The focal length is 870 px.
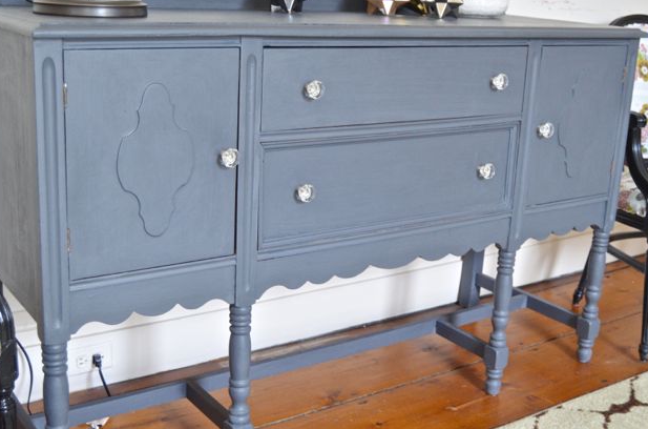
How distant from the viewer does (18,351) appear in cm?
210

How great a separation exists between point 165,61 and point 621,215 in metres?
1.61

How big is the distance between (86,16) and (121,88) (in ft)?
0.52

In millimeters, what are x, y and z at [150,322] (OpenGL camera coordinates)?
(-450, -279, -2270)

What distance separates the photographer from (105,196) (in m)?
1.56

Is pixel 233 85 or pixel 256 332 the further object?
pixel 256 332

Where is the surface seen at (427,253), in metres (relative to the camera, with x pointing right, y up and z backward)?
(0.25, -0.09, -2.09)

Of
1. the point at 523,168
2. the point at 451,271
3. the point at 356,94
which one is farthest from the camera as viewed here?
the point at 451,271

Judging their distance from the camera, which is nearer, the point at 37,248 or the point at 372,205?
the point at 37,248

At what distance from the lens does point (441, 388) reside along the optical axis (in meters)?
2.35

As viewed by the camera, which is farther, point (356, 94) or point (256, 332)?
point (256, 332)

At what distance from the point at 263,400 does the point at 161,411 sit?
10.2 inches

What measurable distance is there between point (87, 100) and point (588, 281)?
160cm

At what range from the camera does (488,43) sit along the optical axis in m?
2.00

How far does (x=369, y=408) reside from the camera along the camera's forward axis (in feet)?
7.30

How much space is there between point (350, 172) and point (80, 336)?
0.81 metres

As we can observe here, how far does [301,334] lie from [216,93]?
3.68 ft

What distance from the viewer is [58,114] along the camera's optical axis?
146 cm

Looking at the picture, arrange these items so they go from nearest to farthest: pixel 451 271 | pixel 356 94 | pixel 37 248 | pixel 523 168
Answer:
pixel 37 248 < pixel 356 94 < pixel 523 168 < pixel 451 271

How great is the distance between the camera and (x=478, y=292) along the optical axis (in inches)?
112

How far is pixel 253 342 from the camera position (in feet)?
8.16

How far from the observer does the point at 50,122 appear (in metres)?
1.46

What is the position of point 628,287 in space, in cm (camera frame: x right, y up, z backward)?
(110, -26, -319)
